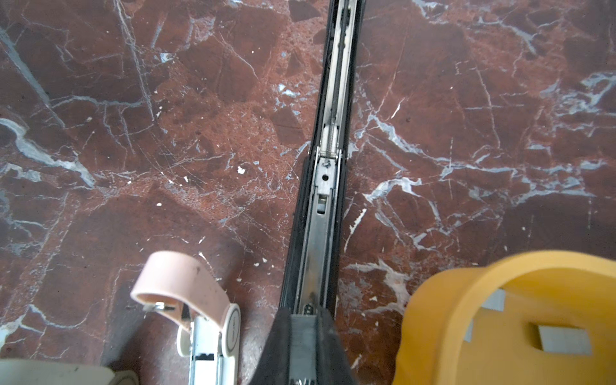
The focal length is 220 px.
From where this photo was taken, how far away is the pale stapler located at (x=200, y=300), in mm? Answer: 94 mm
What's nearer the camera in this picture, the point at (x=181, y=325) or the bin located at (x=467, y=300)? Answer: the bin located at (x=467, y=300)
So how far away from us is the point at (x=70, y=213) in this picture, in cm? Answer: 16.3 cm
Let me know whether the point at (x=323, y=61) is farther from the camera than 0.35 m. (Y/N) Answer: N
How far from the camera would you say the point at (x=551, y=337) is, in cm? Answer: 12.5 cm
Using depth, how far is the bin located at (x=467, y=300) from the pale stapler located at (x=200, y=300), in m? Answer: 0.105 m
